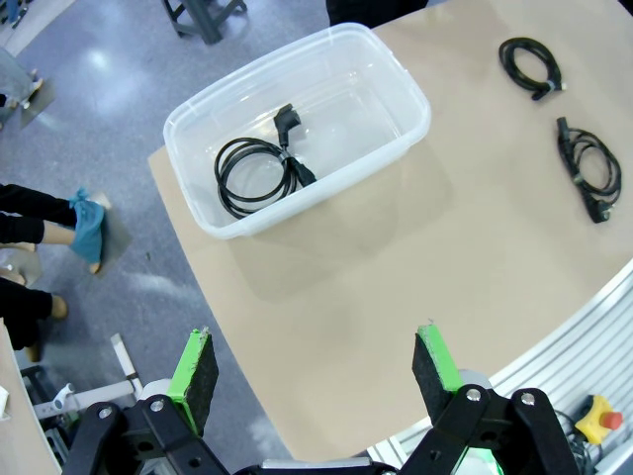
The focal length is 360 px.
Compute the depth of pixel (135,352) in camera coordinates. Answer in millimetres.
1485 millimetres

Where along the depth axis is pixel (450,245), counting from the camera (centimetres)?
49.9 centimetres

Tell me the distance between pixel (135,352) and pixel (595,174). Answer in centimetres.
177.9 centimetres

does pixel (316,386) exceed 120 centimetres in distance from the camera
no

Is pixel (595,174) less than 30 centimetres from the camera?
no

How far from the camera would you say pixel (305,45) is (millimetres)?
459 millimetres

